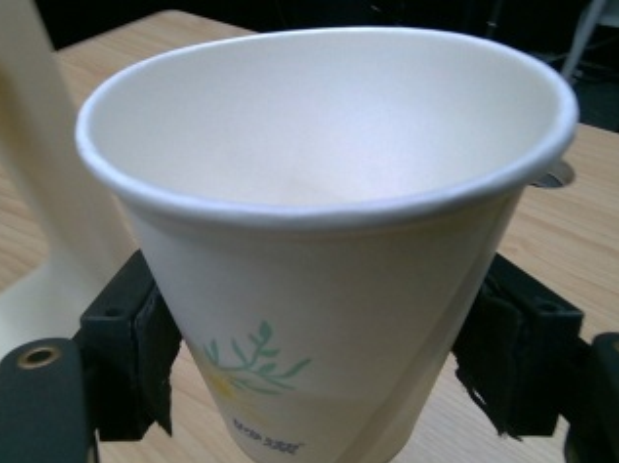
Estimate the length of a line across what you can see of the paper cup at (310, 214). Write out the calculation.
Physical size ≈ 6.5 cm
Edges: (91, 96), (469, 301)
Size in pixels = sqrt((469 - 91)^2 + (301 - 96)^2) = 430 px
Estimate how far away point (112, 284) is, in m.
0.078
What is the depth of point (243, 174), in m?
0.094
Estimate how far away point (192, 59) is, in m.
0.083
